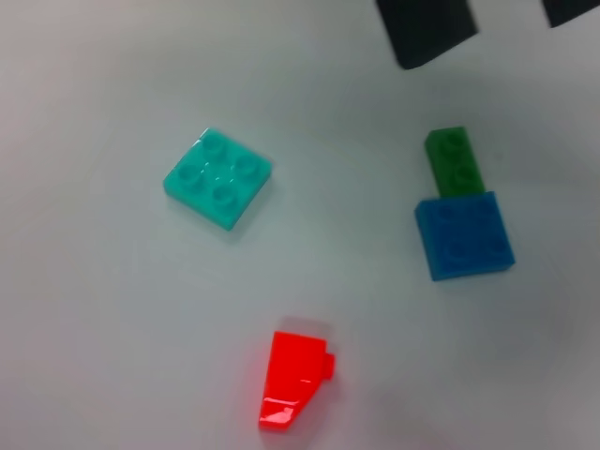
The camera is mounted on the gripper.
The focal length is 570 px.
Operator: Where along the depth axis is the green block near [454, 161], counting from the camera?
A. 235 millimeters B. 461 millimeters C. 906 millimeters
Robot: A. 235 millimeters
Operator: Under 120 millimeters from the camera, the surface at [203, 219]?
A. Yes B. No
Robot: B. No
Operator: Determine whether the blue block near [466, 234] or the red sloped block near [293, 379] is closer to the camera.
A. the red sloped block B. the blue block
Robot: A. the red sloped block
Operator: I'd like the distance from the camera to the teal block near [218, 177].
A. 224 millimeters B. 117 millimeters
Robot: A. 224 millimeters
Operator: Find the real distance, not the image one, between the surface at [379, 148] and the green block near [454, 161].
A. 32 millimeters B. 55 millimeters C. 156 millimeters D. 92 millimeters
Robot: A. 32 millimeters
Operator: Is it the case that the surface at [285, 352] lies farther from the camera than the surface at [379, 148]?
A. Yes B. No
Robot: B. No
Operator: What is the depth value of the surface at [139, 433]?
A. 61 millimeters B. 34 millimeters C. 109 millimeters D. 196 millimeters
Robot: D. 196 millimeters
